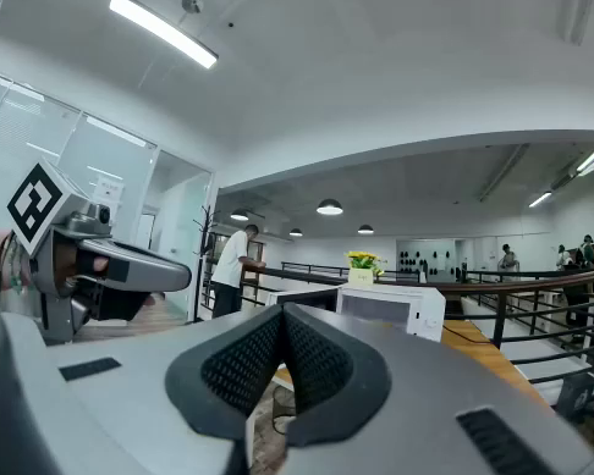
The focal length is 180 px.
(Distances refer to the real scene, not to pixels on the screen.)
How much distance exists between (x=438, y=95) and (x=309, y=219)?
15.398 ft

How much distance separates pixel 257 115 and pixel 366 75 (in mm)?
1714

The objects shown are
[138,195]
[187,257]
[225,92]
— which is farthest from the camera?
[187,257]

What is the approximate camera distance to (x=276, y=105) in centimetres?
231.5

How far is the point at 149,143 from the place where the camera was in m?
1.826

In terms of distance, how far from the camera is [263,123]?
8.181ft

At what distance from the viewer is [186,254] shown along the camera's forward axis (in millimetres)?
2673

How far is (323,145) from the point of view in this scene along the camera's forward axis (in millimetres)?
1816

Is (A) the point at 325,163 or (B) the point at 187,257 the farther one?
(B) the point at 187,257

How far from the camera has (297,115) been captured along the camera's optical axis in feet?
6.972

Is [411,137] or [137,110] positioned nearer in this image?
[411,137]

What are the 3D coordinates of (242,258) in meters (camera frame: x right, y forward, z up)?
(-0.610, 2.030, -0.240)

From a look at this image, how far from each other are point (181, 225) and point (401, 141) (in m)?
3.423

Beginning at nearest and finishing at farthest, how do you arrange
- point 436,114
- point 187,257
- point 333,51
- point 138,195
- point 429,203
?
1. point 436,114
2. point 333,51
3. point 138,195
4. point 187,257
5. point 429,203

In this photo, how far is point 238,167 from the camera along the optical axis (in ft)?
8.642

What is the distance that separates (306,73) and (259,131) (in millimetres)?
1088

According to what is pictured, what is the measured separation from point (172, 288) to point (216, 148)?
317.2 centimetres

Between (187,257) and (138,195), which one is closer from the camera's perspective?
(138,195)

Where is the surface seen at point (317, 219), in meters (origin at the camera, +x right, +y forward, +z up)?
(0.629, 5.696, 0.565)

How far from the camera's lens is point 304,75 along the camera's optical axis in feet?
6.129

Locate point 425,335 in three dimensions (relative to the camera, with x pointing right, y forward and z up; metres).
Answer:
(0.449, 0.546, -0.348)

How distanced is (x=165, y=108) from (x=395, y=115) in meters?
2.945

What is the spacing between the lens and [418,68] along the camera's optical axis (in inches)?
50.42
